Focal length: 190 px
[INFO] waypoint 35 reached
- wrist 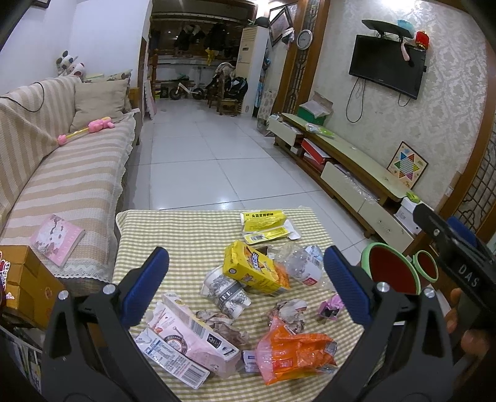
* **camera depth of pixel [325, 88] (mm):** 1814
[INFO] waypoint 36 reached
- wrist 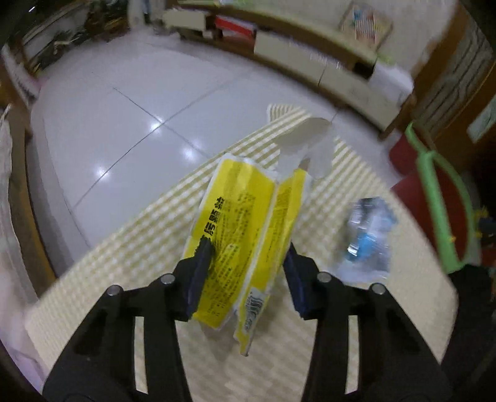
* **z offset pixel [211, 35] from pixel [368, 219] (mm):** 901
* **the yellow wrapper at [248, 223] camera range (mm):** 129
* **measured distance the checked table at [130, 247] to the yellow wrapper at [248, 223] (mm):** 112
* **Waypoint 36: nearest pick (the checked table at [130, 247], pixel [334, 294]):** pixel [334, 294]
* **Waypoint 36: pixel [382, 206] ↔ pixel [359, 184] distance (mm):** 48
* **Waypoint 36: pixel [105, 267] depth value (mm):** 133
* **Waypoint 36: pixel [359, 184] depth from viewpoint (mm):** 206
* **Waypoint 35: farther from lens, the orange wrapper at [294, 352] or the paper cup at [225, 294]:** paper cup
